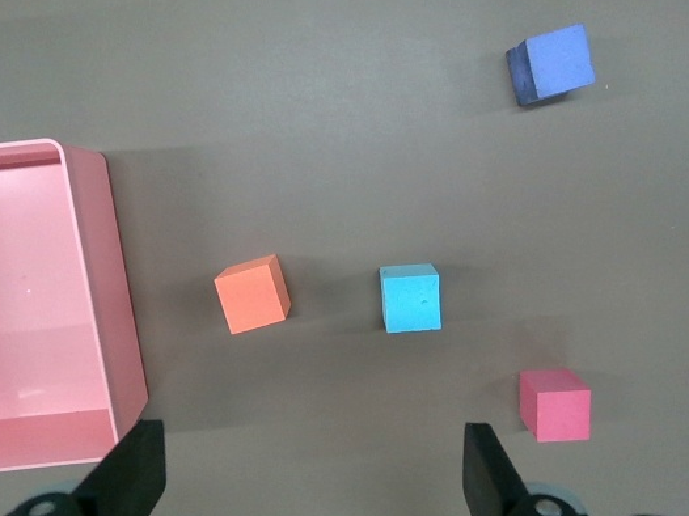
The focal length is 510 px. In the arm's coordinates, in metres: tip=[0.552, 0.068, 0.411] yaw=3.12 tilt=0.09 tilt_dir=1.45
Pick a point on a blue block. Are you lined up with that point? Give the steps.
Blue block: at (410, 286)
Where the gripper would land: (342, 232)
Gap right in the image ≈ 0.069 m
Gap up in the image ≈ -0.047 m
Image right, in the arm's axes = (cos(yaw), sin(yaw)) = (cos(3.12), sin(3.12)) = (-1.000, 0.022)
Image up, in the arm's axes = (-sin(yaw), cos(yaw)) = (-0.022, -1.000)
Move = gap right * image right + gap up * image up = 0.069 * (-1.000, 0.022) + (-0.047) * (-0.022, -1.000) = (-0.068, 0.049) m
Goal = tip + move = (0.552, 0.068) + (-0.068, 0.049) = (0.484, 0.117) m
Distance to move = sqrt((-0.068)^2 + 0.049^2) = 0.084 m
Lined up (within 0.02 m)? 0.084 >= 0.02, so no
